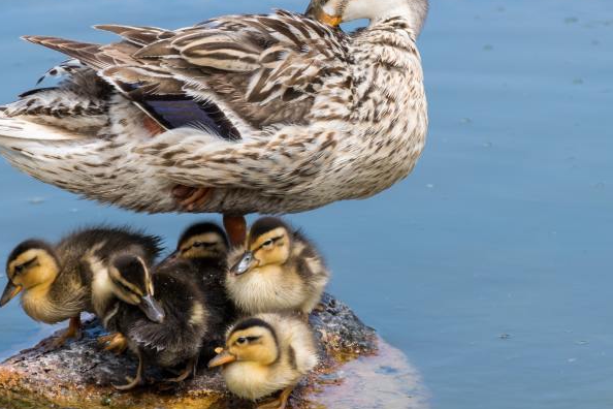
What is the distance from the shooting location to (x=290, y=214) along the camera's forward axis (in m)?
15.1

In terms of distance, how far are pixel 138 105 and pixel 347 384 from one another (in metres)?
1.49

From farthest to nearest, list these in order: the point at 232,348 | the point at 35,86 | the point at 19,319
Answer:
1. the point at 35,86
2. the point at 19,319
3. the point at 232,348

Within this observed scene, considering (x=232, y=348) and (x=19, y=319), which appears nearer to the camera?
(x=232, y=348)

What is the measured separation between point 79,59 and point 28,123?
1.19ft

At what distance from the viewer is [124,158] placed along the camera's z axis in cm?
1293

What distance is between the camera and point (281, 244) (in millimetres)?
12259

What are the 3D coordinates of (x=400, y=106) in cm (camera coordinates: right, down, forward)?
(42, -44, 1334)

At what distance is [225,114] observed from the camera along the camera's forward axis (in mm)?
12791

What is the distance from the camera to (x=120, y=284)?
39.2 ft

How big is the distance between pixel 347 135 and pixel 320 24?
3.22 ft

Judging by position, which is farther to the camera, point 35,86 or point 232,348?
point 35,86

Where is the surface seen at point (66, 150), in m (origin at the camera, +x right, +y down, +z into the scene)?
(-1.04, -0.24, 12.94)

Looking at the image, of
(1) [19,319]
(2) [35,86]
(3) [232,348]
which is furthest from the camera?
(2) [35,86]

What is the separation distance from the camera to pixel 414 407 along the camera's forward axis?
12193mm

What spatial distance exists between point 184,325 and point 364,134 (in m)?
1.45

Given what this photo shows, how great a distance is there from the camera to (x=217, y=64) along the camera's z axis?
13071 mm

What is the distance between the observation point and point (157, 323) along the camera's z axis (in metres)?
12.0

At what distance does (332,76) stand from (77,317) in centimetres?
155

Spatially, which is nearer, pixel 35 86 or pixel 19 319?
pixel 19 319

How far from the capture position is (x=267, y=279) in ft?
40.9

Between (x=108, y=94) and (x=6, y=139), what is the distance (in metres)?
0.50

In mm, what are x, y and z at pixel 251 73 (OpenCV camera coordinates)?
(-242, -573, 13073)
